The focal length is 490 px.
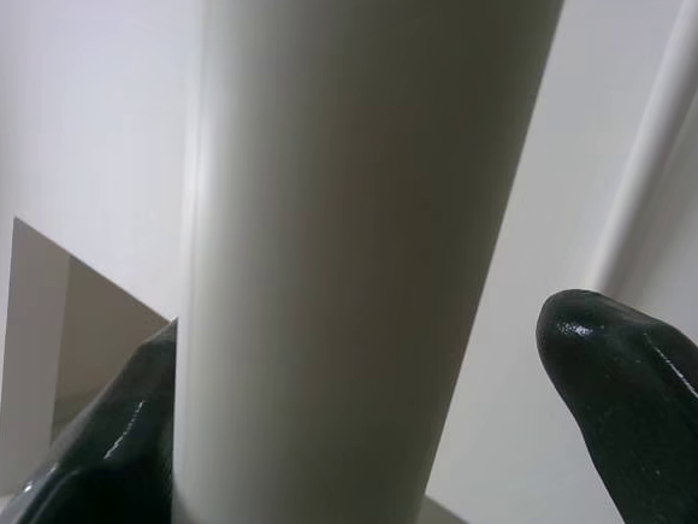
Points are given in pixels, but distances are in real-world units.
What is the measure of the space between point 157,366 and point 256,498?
21 millimetres

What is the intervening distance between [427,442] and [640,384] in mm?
31

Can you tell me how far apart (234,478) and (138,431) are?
0.012m

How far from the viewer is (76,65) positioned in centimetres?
79.4

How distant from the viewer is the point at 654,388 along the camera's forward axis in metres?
0.066

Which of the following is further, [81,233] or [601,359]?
[81,233]

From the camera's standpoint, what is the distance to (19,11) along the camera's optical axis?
0.818 meters

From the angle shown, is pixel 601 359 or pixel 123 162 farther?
pixel 123 162

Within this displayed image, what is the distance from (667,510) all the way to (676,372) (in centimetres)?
1.8

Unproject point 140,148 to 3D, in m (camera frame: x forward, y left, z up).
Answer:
(0.771, 0.327, 0.177)

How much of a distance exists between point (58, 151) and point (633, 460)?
0.958 meters

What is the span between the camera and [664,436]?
6.4 cm

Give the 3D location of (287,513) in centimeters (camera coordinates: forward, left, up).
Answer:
(5.9, 0.7, -3.0)

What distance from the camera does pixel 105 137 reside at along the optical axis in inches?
31.20

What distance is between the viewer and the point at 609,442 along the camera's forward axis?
75mm

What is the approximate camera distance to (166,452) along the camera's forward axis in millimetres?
59

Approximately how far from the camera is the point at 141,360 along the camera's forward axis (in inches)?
2.62

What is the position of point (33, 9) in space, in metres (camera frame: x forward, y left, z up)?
(0.807, 0.514, 0.412)

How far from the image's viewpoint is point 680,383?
0.206 ft
